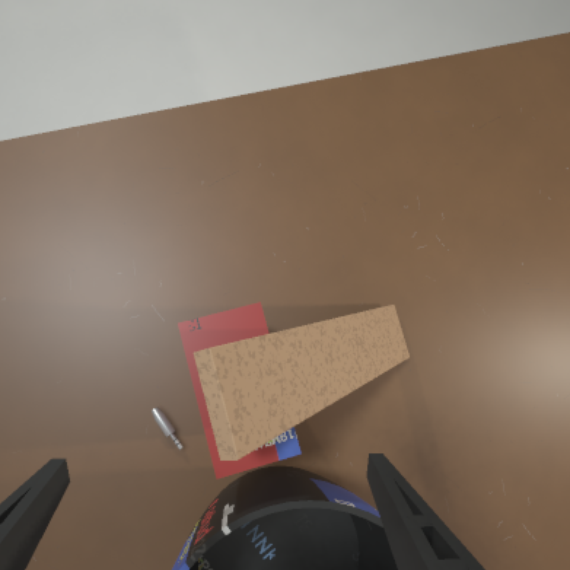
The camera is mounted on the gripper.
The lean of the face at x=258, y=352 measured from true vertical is 44 degrees.
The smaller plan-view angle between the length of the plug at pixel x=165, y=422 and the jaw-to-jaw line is 55 degrees.
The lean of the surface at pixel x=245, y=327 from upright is 90 degrees.
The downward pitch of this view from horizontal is 77 degrees.
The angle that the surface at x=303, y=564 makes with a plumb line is 90 degrees.
